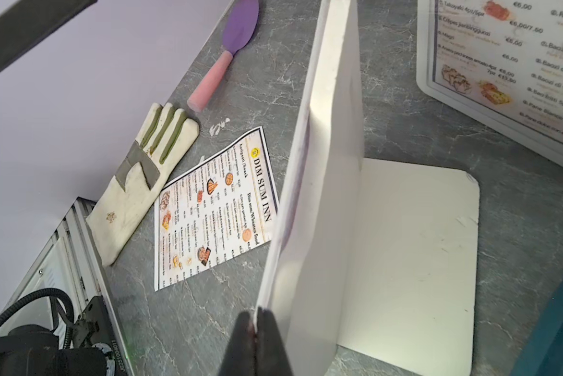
> Is the glove closer to the image's right edge than to its left edge?
no
> With pixel x increasing to the right, is the glove's x-coordinate minus the image centre's x negative or positive?
negative
> Which word, right or left, makes 'the pink handle is not to the ___ of the gripper' true from the camera's view?
right
